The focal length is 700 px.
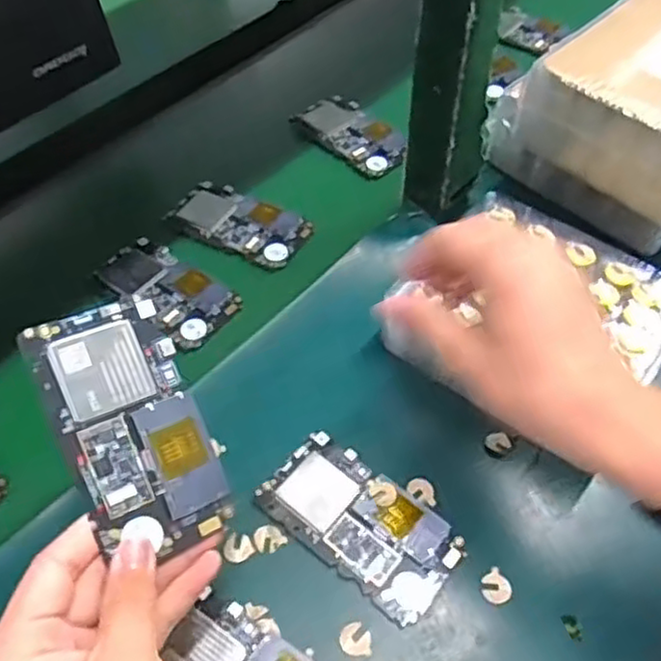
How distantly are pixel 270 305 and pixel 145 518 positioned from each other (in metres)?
0.249

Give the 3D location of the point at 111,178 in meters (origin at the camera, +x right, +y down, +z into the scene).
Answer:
(-0.245, -0.169, 0.785)

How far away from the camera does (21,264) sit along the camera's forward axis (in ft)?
2.451

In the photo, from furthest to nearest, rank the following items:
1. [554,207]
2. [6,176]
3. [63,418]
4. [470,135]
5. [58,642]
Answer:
[6,176]
[554,207]
[470,135]
[63,418]
[58,642]

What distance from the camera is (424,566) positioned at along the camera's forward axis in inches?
16.93

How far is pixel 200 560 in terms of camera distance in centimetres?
35.2

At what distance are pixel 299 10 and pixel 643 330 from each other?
561mm

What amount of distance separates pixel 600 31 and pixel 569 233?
14.2cm

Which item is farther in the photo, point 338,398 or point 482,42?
point 338,398

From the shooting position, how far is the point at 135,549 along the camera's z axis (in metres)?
0.327

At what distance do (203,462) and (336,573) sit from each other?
12.9cm

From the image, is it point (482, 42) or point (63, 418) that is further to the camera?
point (482, 42)

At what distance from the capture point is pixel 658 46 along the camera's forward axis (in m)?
0.489

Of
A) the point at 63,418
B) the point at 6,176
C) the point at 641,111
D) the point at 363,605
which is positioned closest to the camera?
the point at 63,418

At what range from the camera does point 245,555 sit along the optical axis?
17.22 inches

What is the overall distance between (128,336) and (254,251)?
26.3 cm

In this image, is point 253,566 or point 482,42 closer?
point 253,566

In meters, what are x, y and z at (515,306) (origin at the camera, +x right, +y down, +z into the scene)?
(0.090, -0.011, 0.342)

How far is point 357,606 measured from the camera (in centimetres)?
41.7

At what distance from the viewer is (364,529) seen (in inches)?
17.40

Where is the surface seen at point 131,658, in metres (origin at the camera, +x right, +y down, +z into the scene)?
(-0.081, 0.134, 0.286)

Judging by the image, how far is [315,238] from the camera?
1.995 feet

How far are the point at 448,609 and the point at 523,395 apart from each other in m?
0.156
